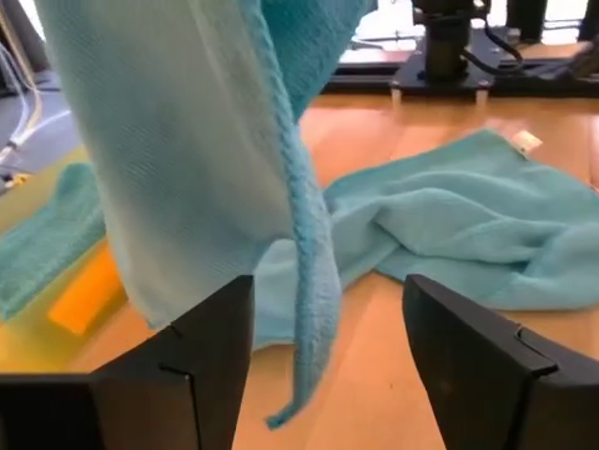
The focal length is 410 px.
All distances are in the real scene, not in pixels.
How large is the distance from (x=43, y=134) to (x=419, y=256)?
3769mm

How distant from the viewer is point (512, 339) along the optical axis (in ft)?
0.23

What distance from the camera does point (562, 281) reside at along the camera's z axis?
0.900 feet

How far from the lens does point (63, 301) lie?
0.30m

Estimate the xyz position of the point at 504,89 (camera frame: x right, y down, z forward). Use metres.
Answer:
(0.253, -0.167, 0.503)

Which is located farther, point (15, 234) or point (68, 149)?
point (68, 149)

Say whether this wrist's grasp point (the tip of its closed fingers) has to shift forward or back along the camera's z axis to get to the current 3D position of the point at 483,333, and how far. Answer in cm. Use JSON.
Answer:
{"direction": "back", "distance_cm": 3.7}

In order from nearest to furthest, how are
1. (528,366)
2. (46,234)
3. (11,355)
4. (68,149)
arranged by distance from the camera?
(528,366)
(11,355)
(46,234)
(68,149)

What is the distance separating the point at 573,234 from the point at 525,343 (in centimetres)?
26.8

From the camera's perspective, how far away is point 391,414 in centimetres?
24.1

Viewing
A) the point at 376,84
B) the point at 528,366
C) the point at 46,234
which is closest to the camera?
the point at 528,366

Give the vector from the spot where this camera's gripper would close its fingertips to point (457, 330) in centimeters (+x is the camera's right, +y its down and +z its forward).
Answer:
(2.3, 0.0, -3.2)

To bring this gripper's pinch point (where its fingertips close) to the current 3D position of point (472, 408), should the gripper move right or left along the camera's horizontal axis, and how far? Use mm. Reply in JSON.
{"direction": "right", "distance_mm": 23}

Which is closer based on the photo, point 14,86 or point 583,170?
point 583,170

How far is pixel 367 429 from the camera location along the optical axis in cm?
23.7

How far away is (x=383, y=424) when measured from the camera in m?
0.24

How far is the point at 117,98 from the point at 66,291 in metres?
0.24

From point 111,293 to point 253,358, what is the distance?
147 mm

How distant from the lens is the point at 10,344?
0.28m

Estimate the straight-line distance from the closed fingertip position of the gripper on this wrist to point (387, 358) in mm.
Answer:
181

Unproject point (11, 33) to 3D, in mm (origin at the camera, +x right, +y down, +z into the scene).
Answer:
(-3008, -2002, 4117)

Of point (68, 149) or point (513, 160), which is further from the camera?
point (68, 149)

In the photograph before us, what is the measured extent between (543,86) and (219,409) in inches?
21.64

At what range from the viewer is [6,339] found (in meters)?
0.27

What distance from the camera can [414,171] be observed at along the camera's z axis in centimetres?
41.7

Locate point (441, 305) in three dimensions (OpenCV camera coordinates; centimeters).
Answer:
(3.0, 1.7, 8.6)

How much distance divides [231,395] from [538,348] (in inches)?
2.22
